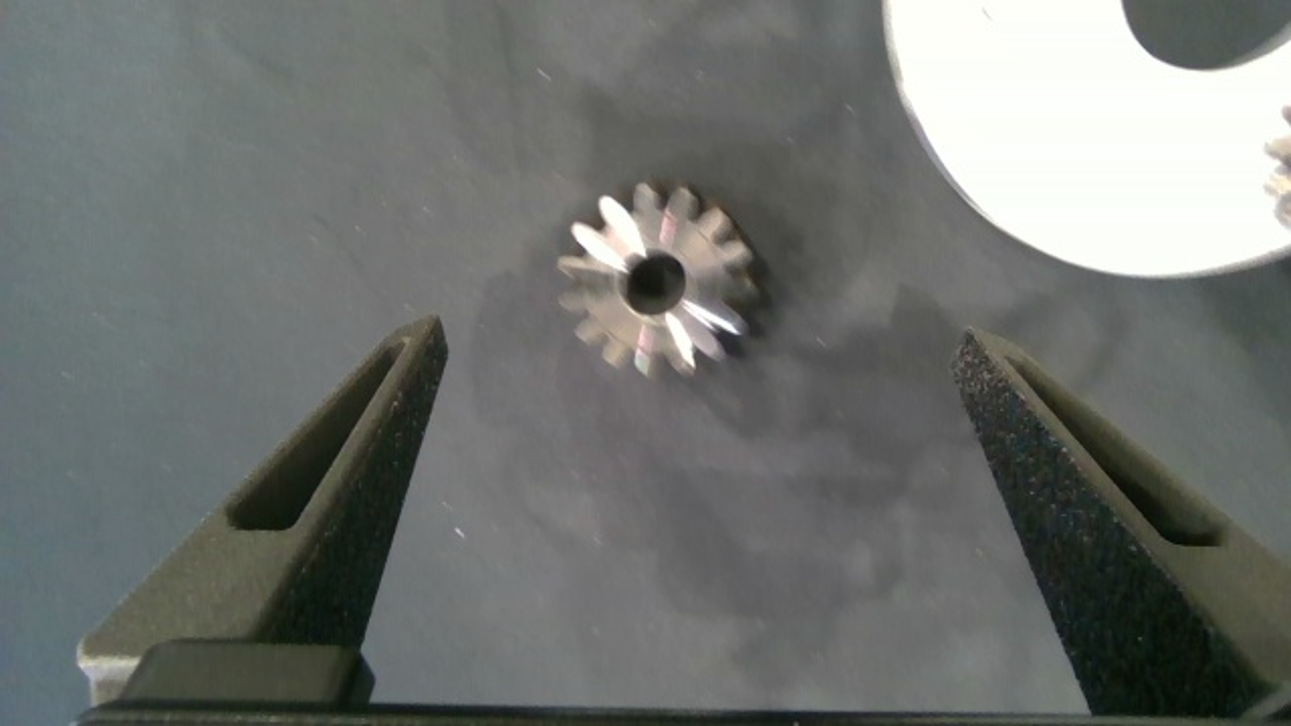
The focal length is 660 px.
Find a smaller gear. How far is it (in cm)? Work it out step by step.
Location: (654, 281)
Edges: (571, 279), (749, 279)
Size in pixels = 749 - 571 = 178 px
Actual size ≈ 4.0 cm
Depth = focal length · actual size / size in pixels = 660 · 4.0 / 178 = 14.8 cm
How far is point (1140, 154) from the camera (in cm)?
15.0
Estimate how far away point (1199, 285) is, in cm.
16.6
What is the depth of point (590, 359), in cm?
18.1
